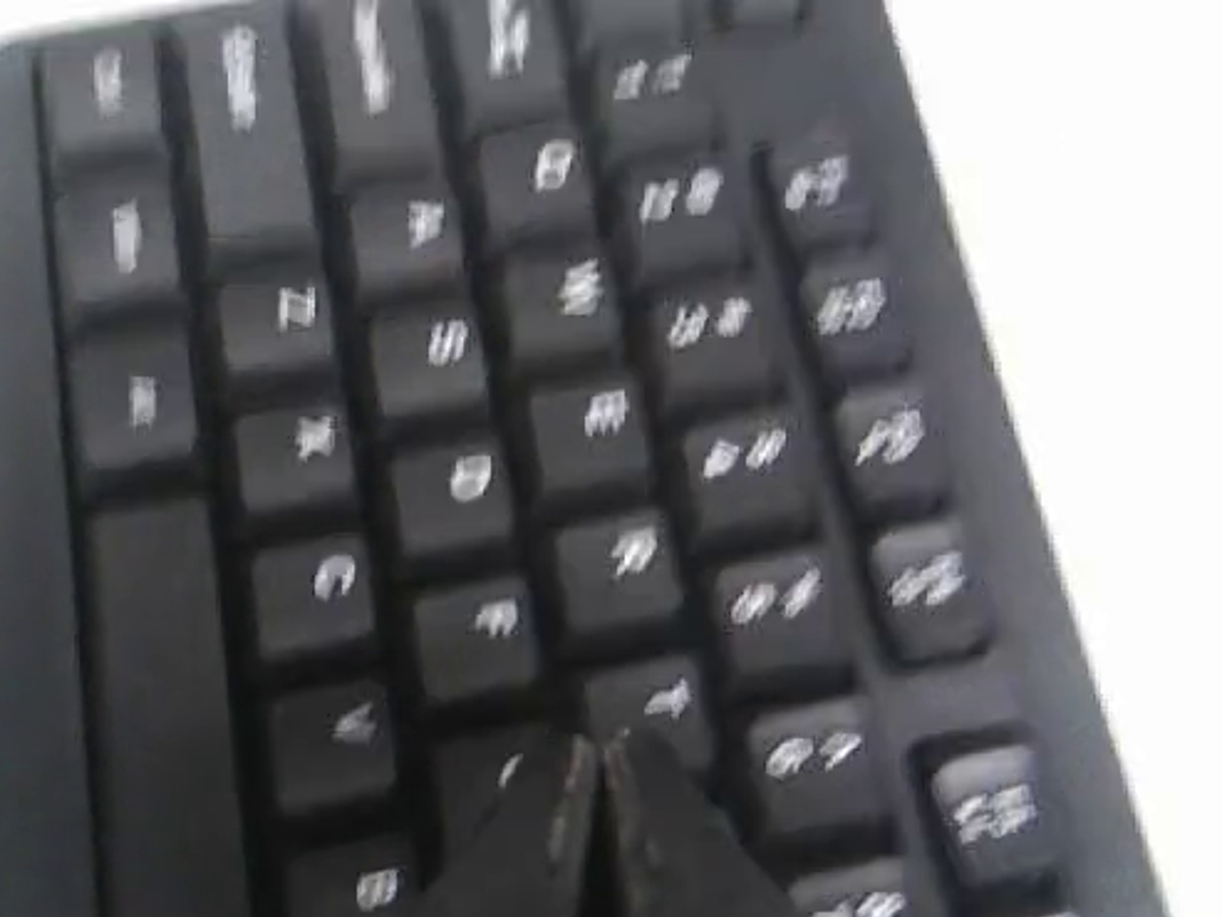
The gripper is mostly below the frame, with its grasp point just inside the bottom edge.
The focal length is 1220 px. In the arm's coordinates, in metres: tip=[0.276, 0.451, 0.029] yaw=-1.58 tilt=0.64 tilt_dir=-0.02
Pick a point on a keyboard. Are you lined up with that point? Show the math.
Keyboard: pixel (454, 377)
Going straight down, the gripper lands at: (588, 890)
Error right in the image ≈ -0.019 m
Error up in the image ≈ 0.064 m
Image right, in the arm's axes = (cos(yaw), sin(yaw)) = (cos(-1.58), sin(-1.58)) = (-0.009, -1.000)
Image up, in the arm's axes = (-sin(yaw), cos(yaw)) = (1.000, -0.009)
Move = error right · image right + error up · image up = -0.019 · (-0.009, -1.000) + 0.064 · (1.000, -0.009) = (0.064, 0.018) m
Target = tip + move = (0.276, 0.451) + (0.064, 0.018) = (0.340, 0.469) m
Length of the move = √(0.064² + 0.018²) = 0.066 m
Lined up (within 0.02 m)? 0.066 ≥ 0.02, so no
